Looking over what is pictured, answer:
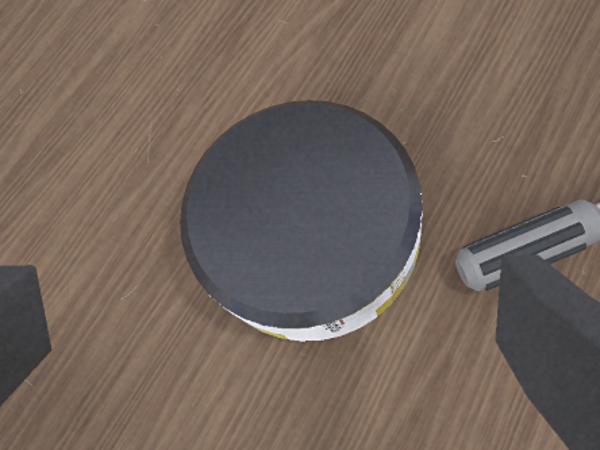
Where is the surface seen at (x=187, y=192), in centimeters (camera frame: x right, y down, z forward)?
(-4.0, -1.2, 19.5)

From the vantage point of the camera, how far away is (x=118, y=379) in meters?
0.21

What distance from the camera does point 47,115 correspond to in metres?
0.26

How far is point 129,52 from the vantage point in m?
0.27

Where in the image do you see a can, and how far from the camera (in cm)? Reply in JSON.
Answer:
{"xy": [303, 219], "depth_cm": 18.0}

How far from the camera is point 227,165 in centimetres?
19.3

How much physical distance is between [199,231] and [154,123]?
8.6 cm

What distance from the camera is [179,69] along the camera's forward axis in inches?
10.13

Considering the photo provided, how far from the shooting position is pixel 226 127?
0.24 meters

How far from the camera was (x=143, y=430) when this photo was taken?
0.660 ft

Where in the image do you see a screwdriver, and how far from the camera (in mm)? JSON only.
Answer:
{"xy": [570, 226], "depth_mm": 181}

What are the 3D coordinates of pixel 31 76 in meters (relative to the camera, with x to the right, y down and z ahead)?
(-0.133, -0.074, 0.272)

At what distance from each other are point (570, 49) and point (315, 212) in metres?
0.14

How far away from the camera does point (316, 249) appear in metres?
0.18
